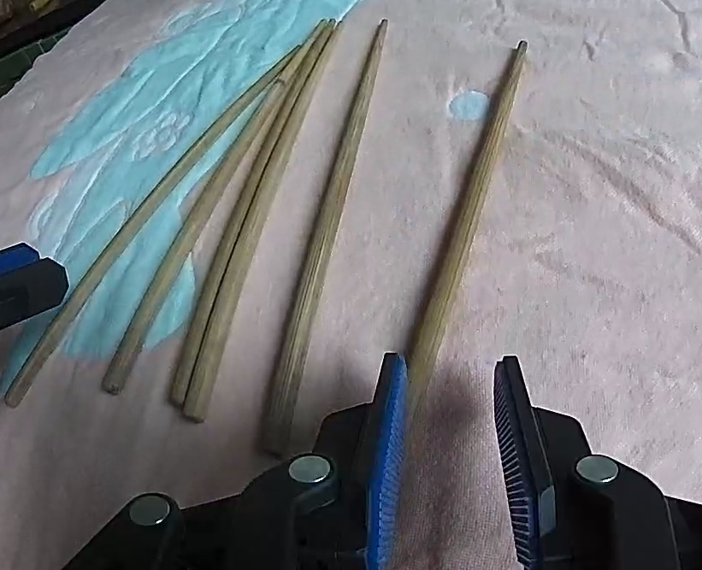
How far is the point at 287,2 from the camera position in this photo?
0.341m

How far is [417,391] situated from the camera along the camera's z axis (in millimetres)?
143

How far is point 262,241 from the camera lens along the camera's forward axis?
0.200 meters

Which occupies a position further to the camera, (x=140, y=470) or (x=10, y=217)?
(x=10, y=217)

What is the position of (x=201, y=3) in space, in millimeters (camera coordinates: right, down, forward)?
(-141, -240, 403)

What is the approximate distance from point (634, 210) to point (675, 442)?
8.0 centimetres

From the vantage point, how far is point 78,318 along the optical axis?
0.210 meters

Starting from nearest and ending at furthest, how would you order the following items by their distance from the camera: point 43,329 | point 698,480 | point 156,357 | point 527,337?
1. point 698,480
2. point 527,337
3. point 156,357
4. point 43,329

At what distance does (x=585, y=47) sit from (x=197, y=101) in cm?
21.3

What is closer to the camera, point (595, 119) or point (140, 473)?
point (140, 473)

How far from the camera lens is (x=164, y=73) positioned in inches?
12.88

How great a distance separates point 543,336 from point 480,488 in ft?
0.154

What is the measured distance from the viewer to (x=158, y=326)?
19.1 cm

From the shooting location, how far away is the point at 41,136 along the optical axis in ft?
1.125

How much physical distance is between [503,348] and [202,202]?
0.142 meters

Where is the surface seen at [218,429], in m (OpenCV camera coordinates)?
(-0.042, 0.045, 0.157)

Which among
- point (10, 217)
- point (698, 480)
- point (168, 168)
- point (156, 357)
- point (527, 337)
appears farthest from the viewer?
point (10, 217)

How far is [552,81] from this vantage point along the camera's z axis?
205mm

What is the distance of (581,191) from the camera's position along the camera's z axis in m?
0.166

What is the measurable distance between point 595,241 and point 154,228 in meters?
0.182

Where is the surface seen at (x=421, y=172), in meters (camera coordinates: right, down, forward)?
(0.026, -0.043, 0.195)

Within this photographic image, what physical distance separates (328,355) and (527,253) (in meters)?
0.070

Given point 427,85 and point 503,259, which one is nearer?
point 503,259
